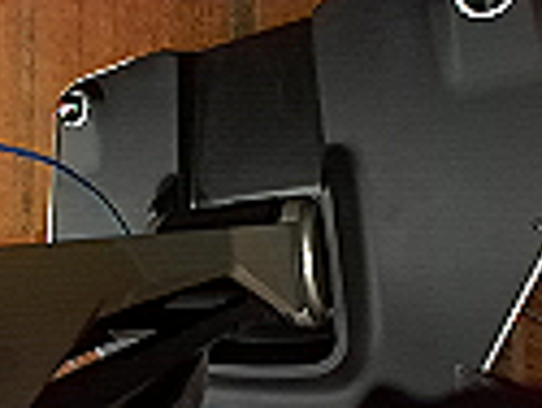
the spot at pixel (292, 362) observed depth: 37.5 cm
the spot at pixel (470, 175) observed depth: 36.2 cm
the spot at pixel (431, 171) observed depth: 37.3 cm
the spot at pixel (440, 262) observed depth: 35.7 cm
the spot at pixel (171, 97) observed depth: 50.9 cm
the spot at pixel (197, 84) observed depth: 54.0 cm
